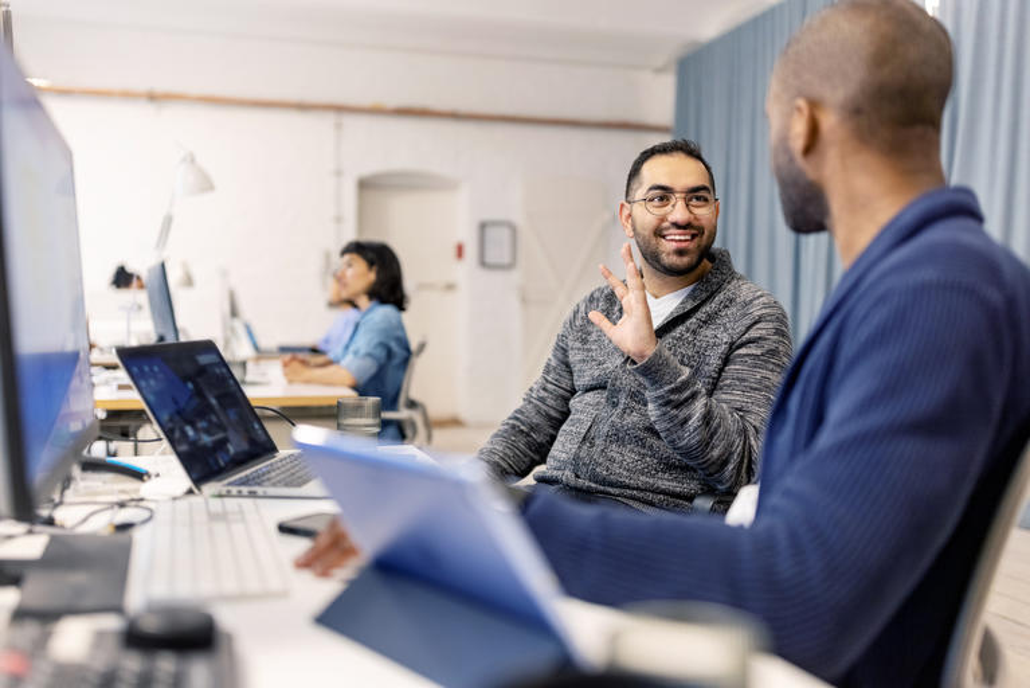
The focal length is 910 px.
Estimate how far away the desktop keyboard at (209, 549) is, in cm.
115.0
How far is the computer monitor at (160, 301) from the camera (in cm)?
362.1
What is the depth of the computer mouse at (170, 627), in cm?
76.9
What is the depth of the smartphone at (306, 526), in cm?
129.4
